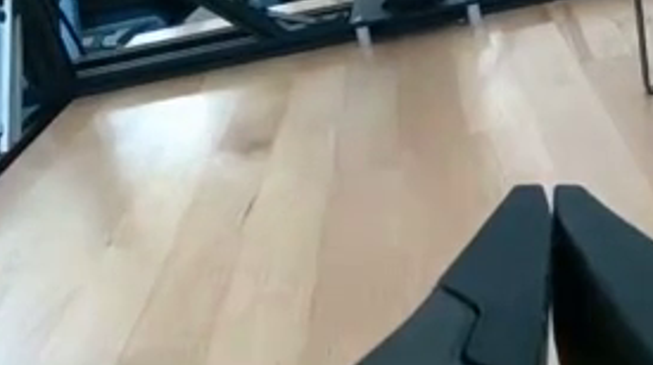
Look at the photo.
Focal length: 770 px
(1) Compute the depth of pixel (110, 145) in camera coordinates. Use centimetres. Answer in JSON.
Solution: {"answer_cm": 67.2}
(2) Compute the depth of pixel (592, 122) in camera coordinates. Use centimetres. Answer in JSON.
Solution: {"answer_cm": 48.3}
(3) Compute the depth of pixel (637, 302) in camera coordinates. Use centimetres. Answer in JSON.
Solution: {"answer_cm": 7.0}
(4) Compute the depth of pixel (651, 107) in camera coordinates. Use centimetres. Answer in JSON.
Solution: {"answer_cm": 47.6}
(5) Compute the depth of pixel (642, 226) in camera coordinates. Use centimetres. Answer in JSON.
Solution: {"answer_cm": 37.7}
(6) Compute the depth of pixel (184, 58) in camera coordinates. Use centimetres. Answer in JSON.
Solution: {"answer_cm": 78.2}
